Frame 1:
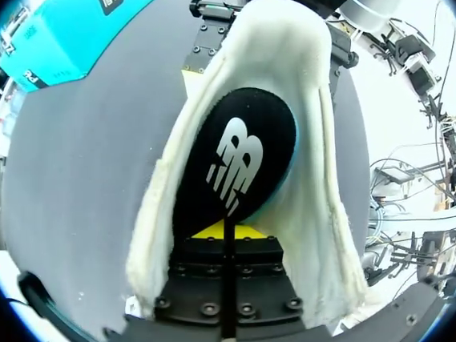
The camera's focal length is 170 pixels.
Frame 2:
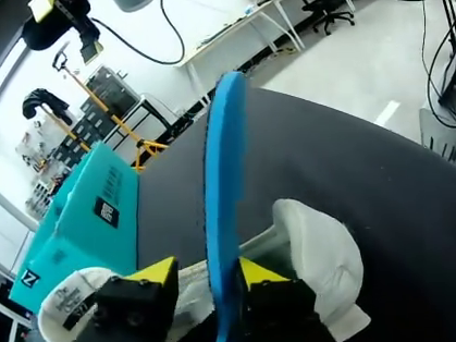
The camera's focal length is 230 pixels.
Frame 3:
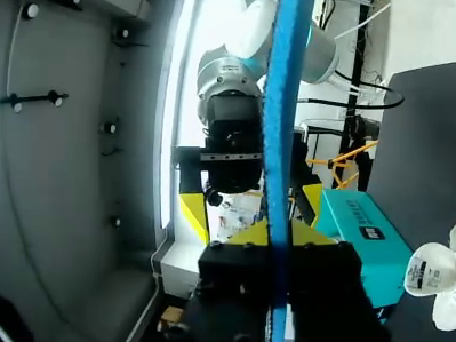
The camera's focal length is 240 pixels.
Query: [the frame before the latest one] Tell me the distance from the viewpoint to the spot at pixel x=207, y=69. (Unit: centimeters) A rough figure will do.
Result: 290 cm
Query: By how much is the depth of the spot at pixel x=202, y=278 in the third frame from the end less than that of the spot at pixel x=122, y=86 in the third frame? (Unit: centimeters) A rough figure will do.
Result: 301 cm
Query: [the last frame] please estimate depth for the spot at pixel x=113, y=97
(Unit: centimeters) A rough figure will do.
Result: 303 cm
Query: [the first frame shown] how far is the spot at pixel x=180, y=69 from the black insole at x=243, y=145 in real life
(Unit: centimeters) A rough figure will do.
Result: 13 cm
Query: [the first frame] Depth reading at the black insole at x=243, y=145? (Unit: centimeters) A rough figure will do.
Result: 10 cm
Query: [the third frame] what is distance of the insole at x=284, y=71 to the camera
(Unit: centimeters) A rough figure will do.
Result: 6 cm
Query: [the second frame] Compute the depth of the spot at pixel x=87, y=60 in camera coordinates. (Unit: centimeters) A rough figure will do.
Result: 21 cm
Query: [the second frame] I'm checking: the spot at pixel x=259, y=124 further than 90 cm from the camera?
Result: no
